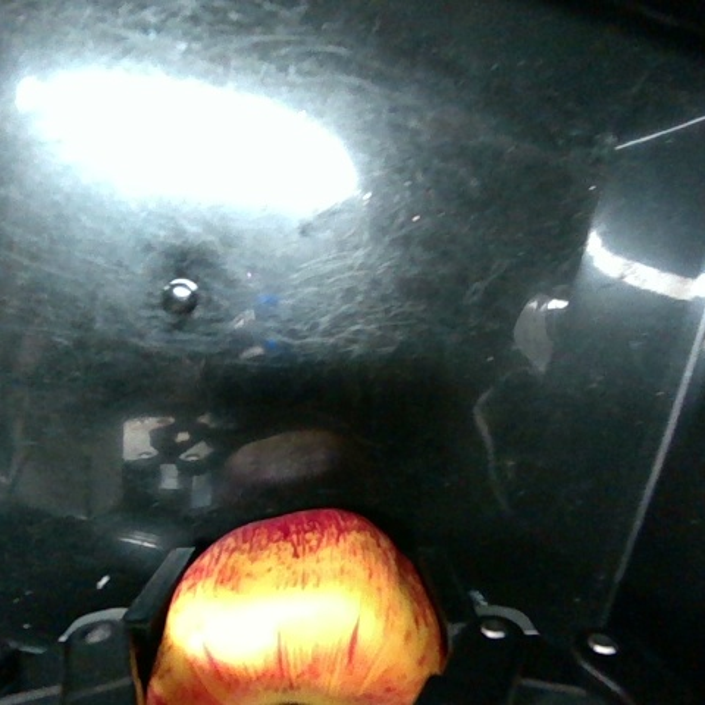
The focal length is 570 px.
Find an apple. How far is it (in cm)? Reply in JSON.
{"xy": [303, 610], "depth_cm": 11.6}
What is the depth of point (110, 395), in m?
0.151
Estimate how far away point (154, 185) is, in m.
0.143
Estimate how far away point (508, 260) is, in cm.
15.5
